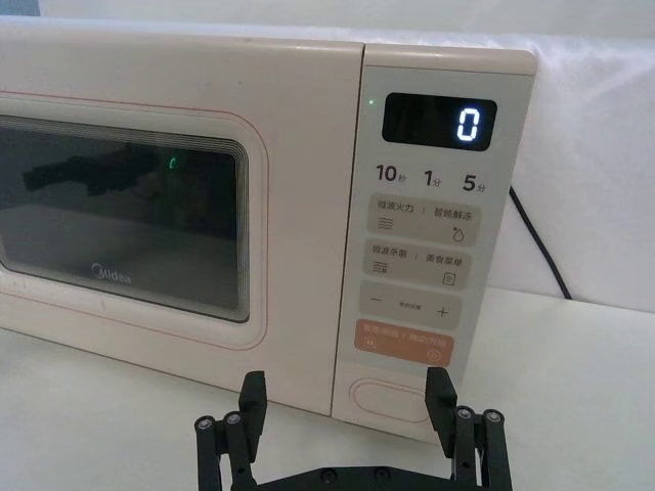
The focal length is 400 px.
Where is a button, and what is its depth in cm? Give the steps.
Pixel: (431, 309)
Endpoints: (360, 295), (459, 314)
Apparent span = sqrt((459 - 360)^2 + (314 - 295)^2) = 101 px
Real span ≈ 5.9 cm
Distance = focal length * real span / apparent span = 400 * 5.9 / 101 = 23.4 cm
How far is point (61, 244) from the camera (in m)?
0.308
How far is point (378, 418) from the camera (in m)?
0.273
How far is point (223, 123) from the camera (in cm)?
23.0
